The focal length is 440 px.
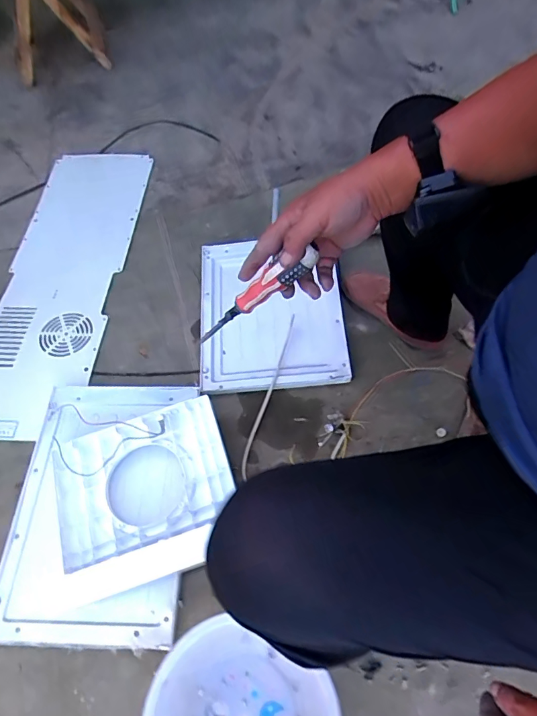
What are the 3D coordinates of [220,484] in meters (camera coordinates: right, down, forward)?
(-0.082, 0.216, 0.743)

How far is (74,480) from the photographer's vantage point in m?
0.749

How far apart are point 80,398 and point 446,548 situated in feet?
2.447

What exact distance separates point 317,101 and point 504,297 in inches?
45.97

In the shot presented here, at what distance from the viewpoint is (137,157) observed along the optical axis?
4.076 ft

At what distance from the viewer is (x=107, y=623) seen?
0.674m

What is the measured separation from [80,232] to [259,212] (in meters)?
0.595

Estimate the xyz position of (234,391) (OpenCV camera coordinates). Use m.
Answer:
(-0.066, 0.066, 0.848)

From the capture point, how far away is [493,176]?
15.80 inches

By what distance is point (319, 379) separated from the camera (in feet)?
2.780

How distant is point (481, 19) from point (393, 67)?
13.30 inches

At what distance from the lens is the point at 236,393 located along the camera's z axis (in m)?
0.845

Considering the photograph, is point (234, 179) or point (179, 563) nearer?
point (179, 563)

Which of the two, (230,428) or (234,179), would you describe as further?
(234,179)

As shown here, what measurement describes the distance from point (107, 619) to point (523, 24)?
205.7 cm

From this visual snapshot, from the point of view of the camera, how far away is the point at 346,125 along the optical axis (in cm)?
124.3

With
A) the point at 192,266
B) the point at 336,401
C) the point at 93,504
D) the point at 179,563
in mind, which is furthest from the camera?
the point at 192,266

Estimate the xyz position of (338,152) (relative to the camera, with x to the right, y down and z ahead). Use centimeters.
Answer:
(19.1, -55.8, 118.6)

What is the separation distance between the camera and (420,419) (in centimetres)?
80.4

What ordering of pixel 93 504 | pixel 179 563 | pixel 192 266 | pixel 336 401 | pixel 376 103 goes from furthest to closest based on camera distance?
1. pixel 376 103
2. pixel 192 266
3. pixel 336 401
4. pixel 93 504
5. pixel 179 563

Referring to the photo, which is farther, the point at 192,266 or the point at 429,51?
the point at 429,51

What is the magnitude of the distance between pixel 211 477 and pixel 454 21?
62.20 inches

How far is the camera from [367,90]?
136.0cm
